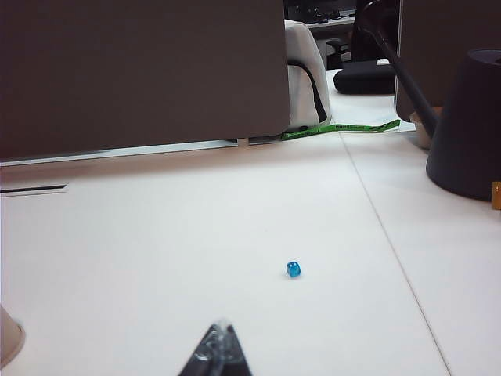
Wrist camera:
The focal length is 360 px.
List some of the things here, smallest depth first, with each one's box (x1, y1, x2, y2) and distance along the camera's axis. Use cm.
- beige paper cup: [0, 306, 25, 369], 32.5 cm
- blue dice: [287, 261, 301, 278], 37.1 cm
- black cone-shaped object: [427, 49, 501, 201], 46.3 cm
- black monitor: [0, 0, 290, 161], 66.4 cm
- white bag: [285, 20, 331, 132], 71.2 cm
- green lanyard: [280, 120, 400, 140], 71.3 cm
- black cushion: [333, 60, 395, 94], 96.0 cm

